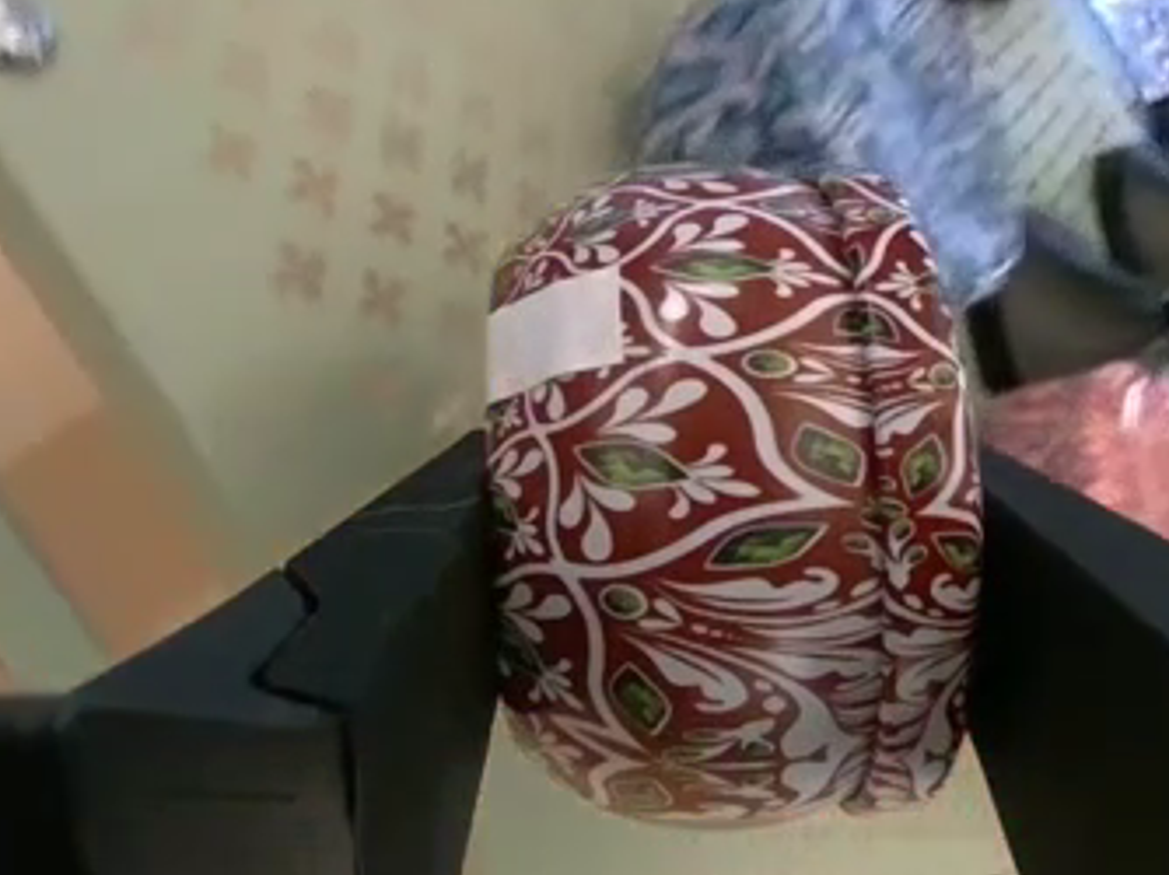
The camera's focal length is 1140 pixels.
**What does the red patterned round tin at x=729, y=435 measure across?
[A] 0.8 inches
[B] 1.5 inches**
[B] 1.5 inches

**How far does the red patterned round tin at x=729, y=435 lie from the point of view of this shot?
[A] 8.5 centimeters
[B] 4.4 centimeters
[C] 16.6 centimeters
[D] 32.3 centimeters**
[A] 8.5 centimeters

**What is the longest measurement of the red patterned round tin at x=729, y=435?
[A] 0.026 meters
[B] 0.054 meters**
[B] 0.054 meters

